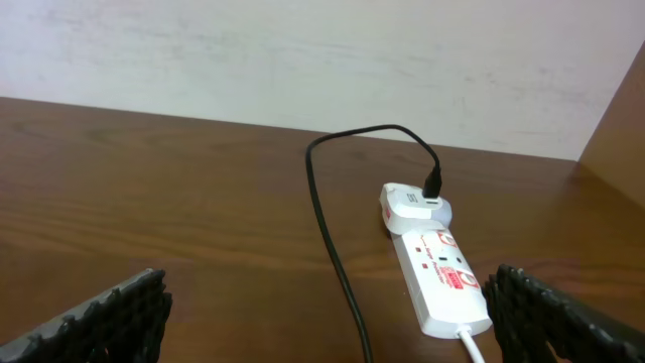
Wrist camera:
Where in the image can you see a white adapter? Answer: x=409, y=205
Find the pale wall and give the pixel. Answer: x=301, y=61
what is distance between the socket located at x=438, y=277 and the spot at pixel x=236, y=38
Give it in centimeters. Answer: 46.7 cm
